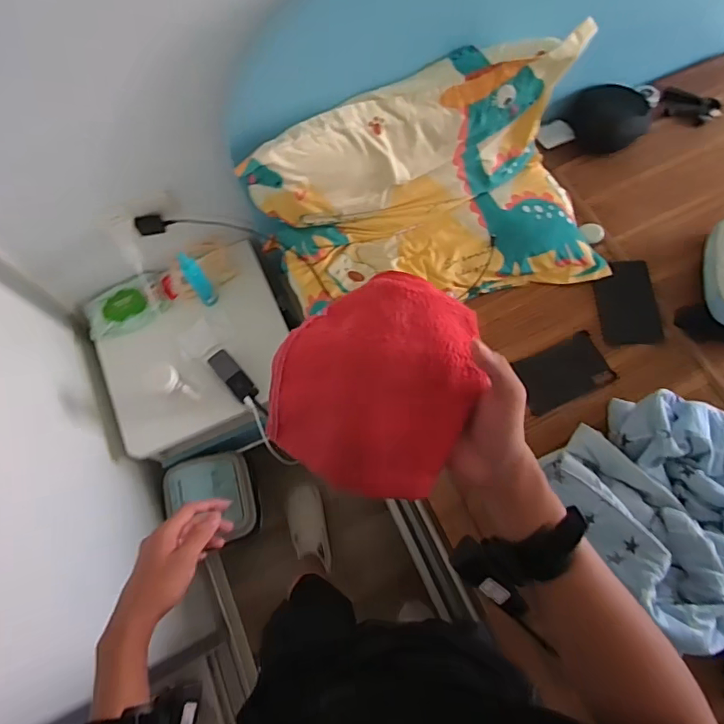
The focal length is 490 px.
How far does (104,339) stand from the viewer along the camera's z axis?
1.24m

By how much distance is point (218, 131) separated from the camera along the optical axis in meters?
1.22

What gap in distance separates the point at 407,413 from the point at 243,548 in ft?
4.17

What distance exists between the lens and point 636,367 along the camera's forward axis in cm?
109.3

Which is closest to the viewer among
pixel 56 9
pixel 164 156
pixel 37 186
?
pixel 56 9

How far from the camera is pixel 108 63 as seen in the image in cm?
105.2

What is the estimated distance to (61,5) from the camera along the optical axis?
3.124 feet

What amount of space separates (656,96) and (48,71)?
1.50 m

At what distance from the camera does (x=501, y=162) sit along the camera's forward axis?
1150mm

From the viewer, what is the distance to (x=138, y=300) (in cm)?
125.7

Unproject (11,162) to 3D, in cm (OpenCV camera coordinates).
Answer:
(-72.6, -41.3, 102.6)

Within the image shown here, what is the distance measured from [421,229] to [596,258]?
0.42 m

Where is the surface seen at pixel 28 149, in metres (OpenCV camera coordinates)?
(-0.700, -0.446, 1.038)

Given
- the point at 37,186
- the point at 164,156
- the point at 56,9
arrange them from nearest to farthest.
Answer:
the point at 56,9
the point at 37,186
the point at 164,156

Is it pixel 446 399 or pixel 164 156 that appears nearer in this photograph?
pixel 446 399

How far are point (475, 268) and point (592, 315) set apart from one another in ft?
0.97

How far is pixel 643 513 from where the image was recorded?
0.89 m

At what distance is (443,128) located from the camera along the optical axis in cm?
103.4

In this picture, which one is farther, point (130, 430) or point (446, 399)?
point (130, 430)

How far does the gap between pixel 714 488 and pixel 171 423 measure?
3.663 feet

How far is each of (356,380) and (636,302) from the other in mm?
1040

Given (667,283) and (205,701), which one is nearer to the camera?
(667,283)

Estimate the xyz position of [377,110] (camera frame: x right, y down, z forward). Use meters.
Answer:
(0.031, -0.500, 0.984)
